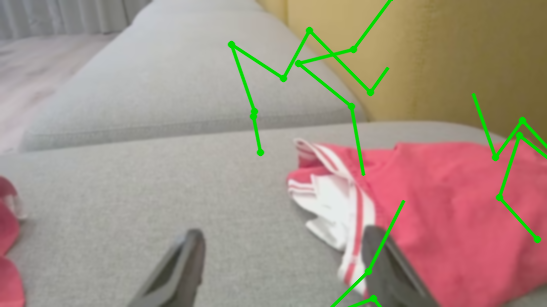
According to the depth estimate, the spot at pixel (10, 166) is 0.38 m from the camera.
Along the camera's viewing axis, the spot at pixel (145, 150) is 0.40 m out.
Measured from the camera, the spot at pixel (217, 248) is 0.25 m away.
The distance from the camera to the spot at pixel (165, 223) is 0.27 m.
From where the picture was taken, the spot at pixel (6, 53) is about 2.93 m away.
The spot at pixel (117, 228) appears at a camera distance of 0.27 m.
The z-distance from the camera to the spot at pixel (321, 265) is 0.23 m.
